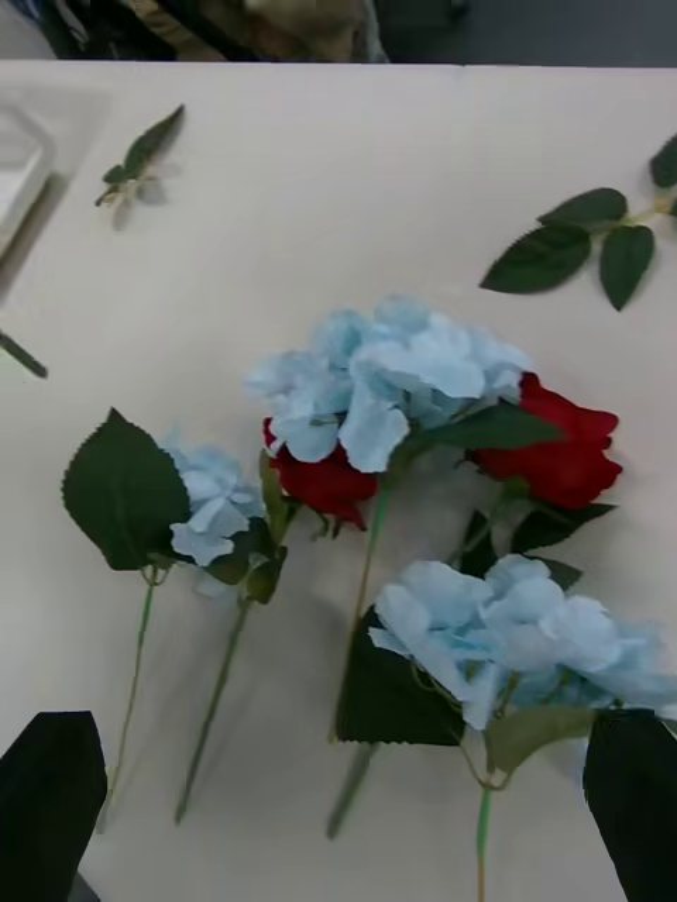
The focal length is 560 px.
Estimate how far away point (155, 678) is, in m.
0.440
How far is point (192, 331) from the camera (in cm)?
52.7
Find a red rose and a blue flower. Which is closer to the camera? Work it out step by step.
Red rose: pixel (578, 468), depth ≈ 30.1 cm
Blue flower: pixel (473, 640), depth ≈ 24.2 cm
Comparison: 24.2 < 30.1
Closer to the camera: blue flower
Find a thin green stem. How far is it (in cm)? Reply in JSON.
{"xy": [191, 775], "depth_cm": 40.4}
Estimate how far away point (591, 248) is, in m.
0.377
